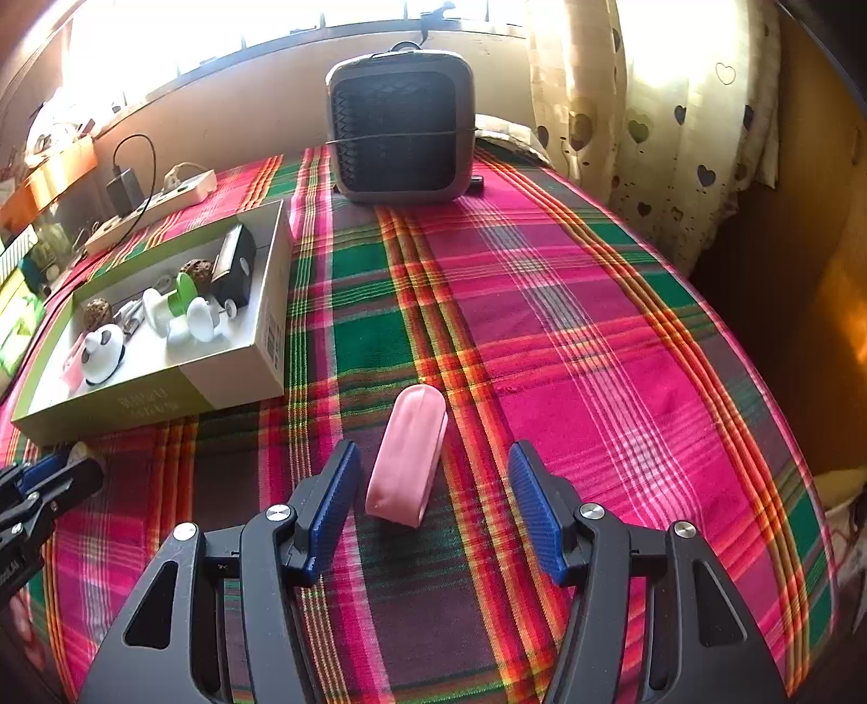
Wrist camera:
(1) If I poke the box at pixel (239, 374) on its right side, will it slide toward the centre of the photo?
Solution: no
(2) Suppose a half-photo thumbnail must exclude the part of the box at pixel (239, 374). Which half, left or right, should it show?
Solution: right
